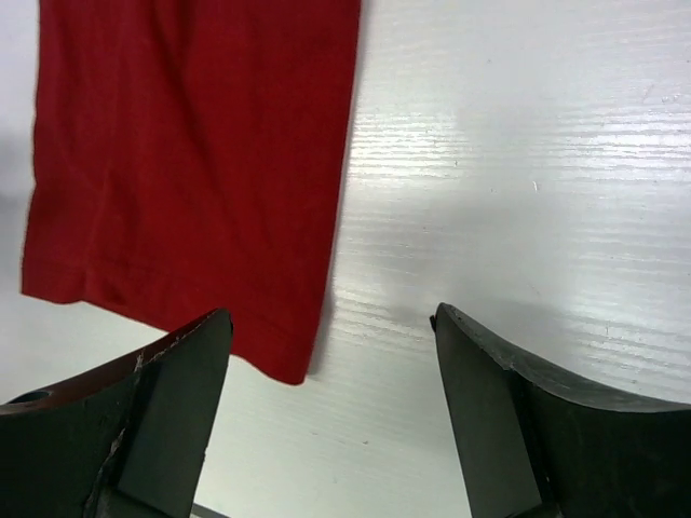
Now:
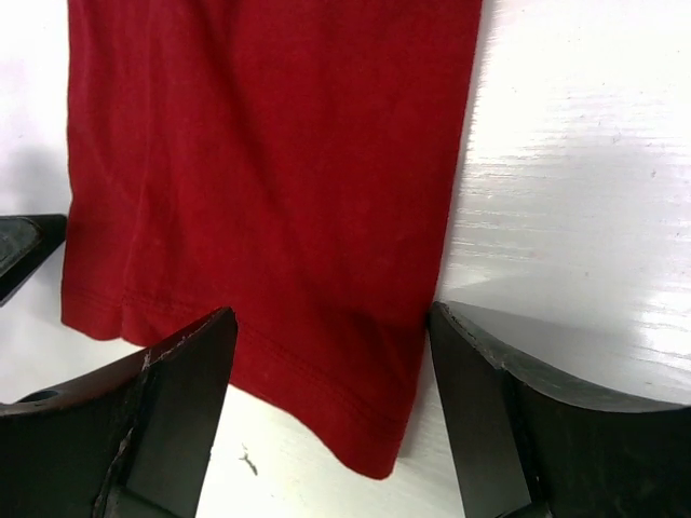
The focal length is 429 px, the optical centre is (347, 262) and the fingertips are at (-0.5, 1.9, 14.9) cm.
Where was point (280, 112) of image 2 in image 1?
[220, 119]
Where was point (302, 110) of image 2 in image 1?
[237, 118]
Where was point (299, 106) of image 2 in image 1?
[235, 115]
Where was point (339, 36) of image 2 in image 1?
[264, 67]
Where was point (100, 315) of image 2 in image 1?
[63, 282]
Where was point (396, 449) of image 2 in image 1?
[306, 362]
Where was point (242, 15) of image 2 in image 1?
[193, 47]
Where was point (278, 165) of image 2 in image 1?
[218, 158]
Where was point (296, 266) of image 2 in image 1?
[232, 234]
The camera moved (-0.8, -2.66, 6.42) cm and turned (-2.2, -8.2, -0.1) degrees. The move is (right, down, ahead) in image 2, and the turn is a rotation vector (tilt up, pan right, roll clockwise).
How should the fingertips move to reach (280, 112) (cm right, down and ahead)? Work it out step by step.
Same point in image 1: (220, 119)
Lens distortion: small
With the camera's turn undone = (220, 119) rotated by (2.2, 8.2, 0.1) degrees = (284, 105)
Disparity in y = 105 - 112 = -7 px, too small to triangulate
Depth by eye ≈ 16.4 cm
Right of the camera = (x - centre x) × depth / focal length = (280 - 347) × 16.4 / 429 = -2.6 cm
Down from the camera = (y - centre y) × depth / focal length = (112 - 262) × 16.4 / 429 = -5.7 cm
From the fingertips = (right, down, depth) - fingertips = (-2.6, -5.7, 16.4) - (-0.5, 1.9, 14.9) = (-2.1, -7.6, 1.5) cm
Would the fingertips close on that exact spot? no
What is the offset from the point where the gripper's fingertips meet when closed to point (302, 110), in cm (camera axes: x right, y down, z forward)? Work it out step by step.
Same point in image 1: (237, 118)
Lens distortion: small
With the camera's turn undone = (237, 118) rotated by (2.2, 8.2, 0.1) degrees = (300, 103)
Disparity in y = 103 - 110 = -7 px, too small to triangulate
Depth by eye ≈ 15.9 cm
Right of the camera = (x - centre x) × depth / focal length = (302 - 347) × 15.9 / 429 = -1.7 cm
Down from the camera = (y - centre y) × depth / focal length = (110 - 262) × 15.9 / 429 = -5.6 cm
From the fingertips = (right, down, depth) - fingertips = (-1.7, -5.6, 15.9) - (-0.5, 1.9, 14.9) = (-1.2, -7.5, 1.0) cm
Would the fingertips close on that exact spot? no
